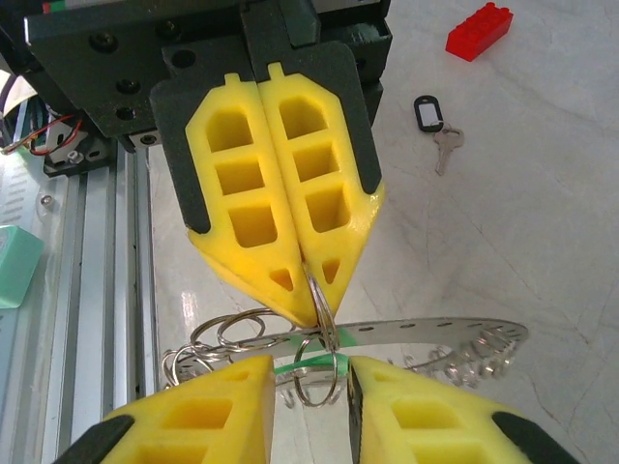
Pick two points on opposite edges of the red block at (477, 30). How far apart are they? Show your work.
Real size ≈ 3.4 cm
Opposite edges: (468, 18), (489, 44)
Size in the image = √((489 - 468)² + (44 - 18)²) = 33 px
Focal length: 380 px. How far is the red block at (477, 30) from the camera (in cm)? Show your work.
Distance = focal length × real size / size in the image = 380 × 3.4 / 33 = 39.2 cm
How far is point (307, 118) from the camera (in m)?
0.100
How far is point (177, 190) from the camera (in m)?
0.091
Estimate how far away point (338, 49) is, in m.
0.099
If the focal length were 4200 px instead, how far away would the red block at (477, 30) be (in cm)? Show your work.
Distance = focal length × real size / size in the image = 4200 × 3.4 / 33 = 432.7 cm
